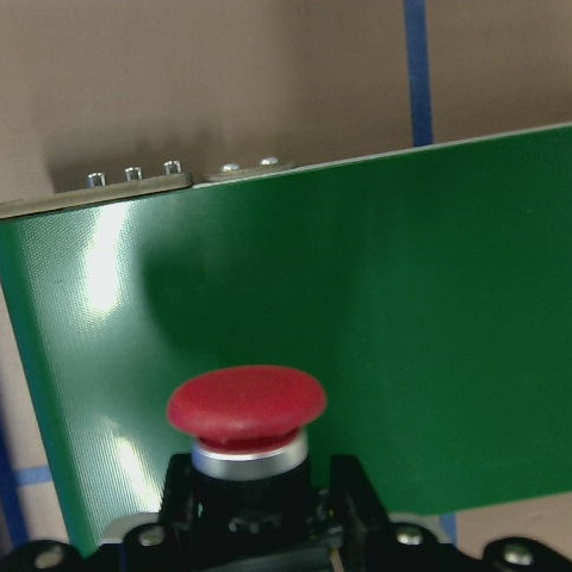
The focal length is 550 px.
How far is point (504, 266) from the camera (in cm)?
21.5
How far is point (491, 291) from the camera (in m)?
0.217
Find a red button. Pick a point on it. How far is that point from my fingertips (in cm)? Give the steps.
Where the fingertips would meet: at (272, 486), depth ≈ 16.0 cm
Red button: at (246, 408), depth ≈ 14.0 cm
Forward = object depth - fingertip depth = 14.0 - 16.0 = -2.0 cm
Right of the fingertips ≈ -0.8 cm
Down from the fingertips ≈ -2.7 cm
Distance = sqrt(forward^2 + right^2 + down^2) = sqrt((-2.0)^2 + (-0.8)^2 + (-2.7)^2) = 3.5 cm
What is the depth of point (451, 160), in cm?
20.5
